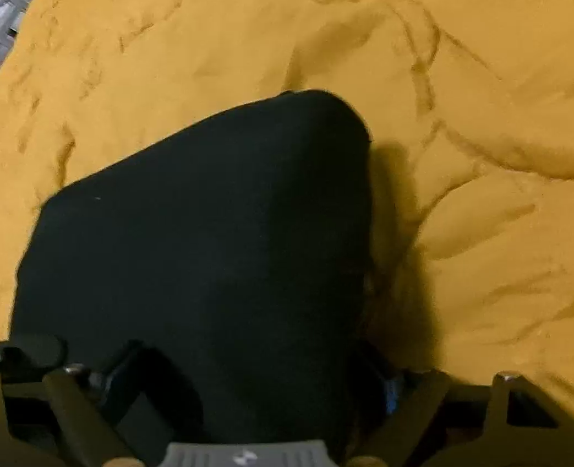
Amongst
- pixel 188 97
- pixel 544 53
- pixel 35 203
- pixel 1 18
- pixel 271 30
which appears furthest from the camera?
pixel 1 18

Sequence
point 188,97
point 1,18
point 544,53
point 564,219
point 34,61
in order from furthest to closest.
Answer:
point 1,18, point 34,61, point 188,97, point 544,53, point 564,219

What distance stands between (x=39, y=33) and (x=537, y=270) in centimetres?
125.5

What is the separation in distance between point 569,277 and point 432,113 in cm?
7.7

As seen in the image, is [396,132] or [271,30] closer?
[396,132]

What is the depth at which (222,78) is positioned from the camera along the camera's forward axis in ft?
0.812

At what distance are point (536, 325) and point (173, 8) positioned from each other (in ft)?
1.391

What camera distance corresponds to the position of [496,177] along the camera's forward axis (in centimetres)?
11.7

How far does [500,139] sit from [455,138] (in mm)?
16

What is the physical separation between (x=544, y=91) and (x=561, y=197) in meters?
0.040

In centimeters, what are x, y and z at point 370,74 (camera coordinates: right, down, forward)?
(3.8, -7.0, 16.9)

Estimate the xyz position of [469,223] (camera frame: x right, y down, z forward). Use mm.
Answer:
(56, -3, 117)

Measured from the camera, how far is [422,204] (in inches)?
5.13

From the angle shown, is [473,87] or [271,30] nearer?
[473,87]

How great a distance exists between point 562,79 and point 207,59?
0.761 feet

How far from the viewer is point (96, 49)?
1.752 ft

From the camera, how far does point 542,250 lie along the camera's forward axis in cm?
10.0

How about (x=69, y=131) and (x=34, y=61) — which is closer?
(x=69, y=131)

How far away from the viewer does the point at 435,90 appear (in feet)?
0.468

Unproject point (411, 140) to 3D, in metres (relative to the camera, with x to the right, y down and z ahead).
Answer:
(0.046, -0.034, 0.141)

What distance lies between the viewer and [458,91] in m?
0.136

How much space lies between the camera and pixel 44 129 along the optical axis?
54.6 centimetres

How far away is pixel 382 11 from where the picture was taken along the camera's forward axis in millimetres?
183
